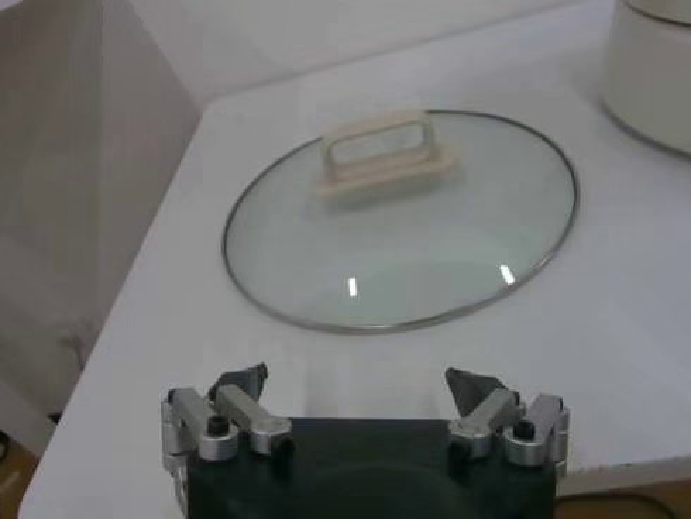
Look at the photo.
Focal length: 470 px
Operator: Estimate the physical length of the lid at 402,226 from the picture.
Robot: 273 millimeters.
